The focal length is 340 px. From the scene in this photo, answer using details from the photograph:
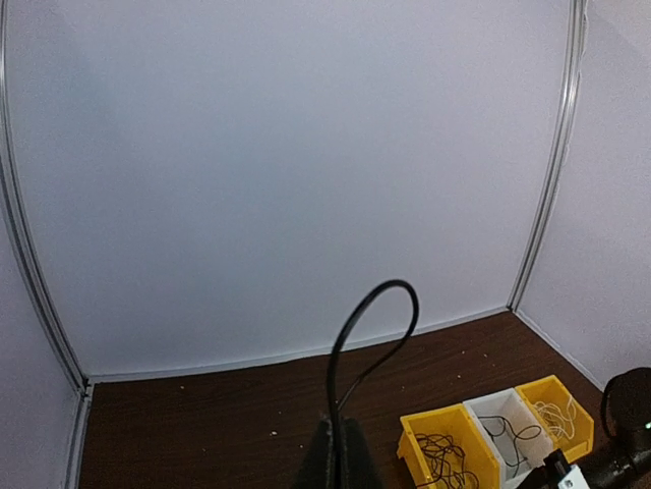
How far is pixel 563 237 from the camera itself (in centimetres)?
79.3

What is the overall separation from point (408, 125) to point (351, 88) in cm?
13.6

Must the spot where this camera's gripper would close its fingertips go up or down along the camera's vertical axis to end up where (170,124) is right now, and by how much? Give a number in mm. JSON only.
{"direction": "up", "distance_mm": 256}

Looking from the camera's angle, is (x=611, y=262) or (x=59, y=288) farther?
(x=611, y=262)

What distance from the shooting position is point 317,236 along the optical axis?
2.116ft

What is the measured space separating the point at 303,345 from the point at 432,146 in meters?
0.510

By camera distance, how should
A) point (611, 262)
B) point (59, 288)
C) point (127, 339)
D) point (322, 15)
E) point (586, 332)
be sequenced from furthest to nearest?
1. point (586, 332)
2. point (611, 262)
3. point (127, 339)
4. point (59, 288)
5. point (322, 15)

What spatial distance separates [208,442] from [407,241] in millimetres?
560

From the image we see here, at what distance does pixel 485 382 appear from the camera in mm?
674

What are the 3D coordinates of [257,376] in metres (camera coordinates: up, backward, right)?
(-0.249, -0.662, -0.157)

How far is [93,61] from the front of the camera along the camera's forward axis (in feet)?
1.225

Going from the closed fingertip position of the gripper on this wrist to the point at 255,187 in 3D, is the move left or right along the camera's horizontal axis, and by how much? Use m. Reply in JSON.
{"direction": "left", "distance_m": 0.134}

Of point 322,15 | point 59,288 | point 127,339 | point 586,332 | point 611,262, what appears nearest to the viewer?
point 322,15

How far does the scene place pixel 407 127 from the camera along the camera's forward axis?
0.609m

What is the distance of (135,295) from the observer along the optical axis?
563 mm

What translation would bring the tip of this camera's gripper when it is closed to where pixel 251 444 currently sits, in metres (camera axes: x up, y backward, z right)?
(-0.271, -0.421, -0.142)

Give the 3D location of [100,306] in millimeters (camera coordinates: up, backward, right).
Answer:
(-98, -545, -447)

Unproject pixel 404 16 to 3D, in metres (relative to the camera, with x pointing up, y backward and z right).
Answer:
(0.427, -0.505, 0.126)

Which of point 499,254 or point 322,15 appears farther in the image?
point 499,254

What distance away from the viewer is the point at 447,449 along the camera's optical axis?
0.508 metres

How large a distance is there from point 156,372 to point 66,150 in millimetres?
472

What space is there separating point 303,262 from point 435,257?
317mm

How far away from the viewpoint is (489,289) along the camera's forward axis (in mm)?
904

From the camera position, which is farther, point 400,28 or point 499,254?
point 499,254

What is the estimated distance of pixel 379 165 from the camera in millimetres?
626

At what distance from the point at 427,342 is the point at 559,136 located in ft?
2.131

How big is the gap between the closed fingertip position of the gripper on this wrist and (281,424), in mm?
540
